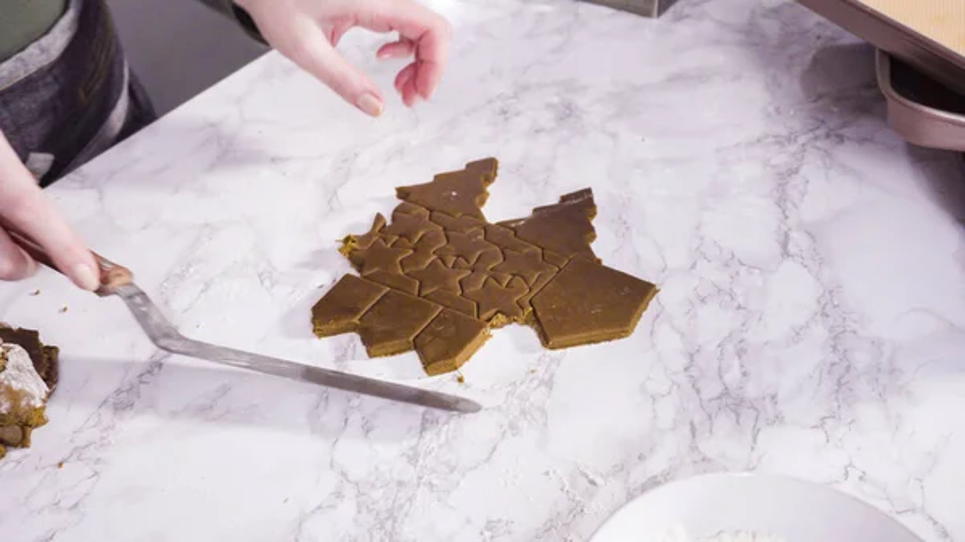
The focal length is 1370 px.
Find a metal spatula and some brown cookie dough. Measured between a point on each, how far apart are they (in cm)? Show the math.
Metal spatula: pixel (237, 357), depth ~ 73.4 cm
Brown cookie dough: pixel (476, 277), depth ~ 78.0 cm
Gap in the image plane ~ 13.6 cm
Depth gap = 78.0 - 73.4 = 4.6 cm
Distance = sqrt(gap in the image plane**2 + depth gap**2) = sqrt(13.6**2 + 4.6**2) = 14.4 cm
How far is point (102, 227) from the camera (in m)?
0.840
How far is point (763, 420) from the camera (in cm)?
69.7
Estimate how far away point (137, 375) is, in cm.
75.2
